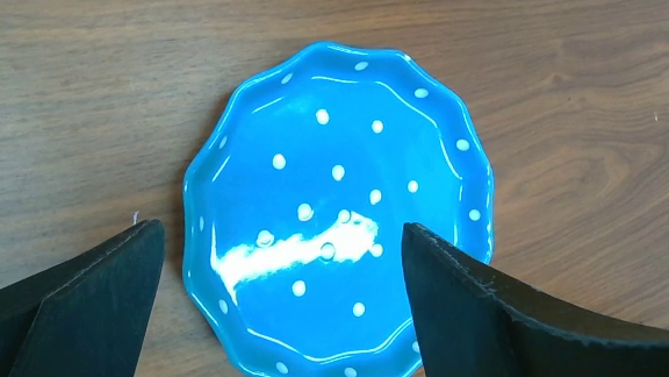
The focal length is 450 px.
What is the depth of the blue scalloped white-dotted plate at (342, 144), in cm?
24.6
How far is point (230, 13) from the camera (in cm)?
24.7
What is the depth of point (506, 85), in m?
0.329
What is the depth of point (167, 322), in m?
0.232
